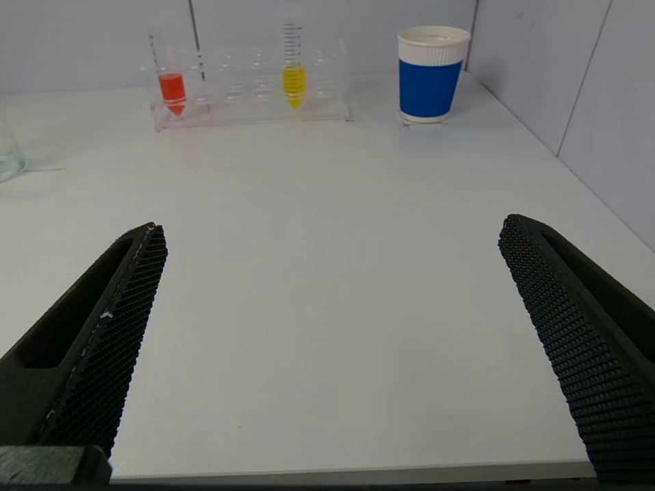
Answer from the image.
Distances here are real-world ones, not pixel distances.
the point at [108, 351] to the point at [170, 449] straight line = 0.164 metres.
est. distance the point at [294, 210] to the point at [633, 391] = 0.329 metres.
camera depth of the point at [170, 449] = 0.219 metres.
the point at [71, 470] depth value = 0.056 metres.
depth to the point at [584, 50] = 0.416 metres.
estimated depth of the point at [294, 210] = 0.390 metres.
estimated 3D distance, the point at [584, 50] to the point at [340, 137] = 0.242 metres.
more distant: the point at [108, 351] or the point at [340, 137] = The point at [340, 137].
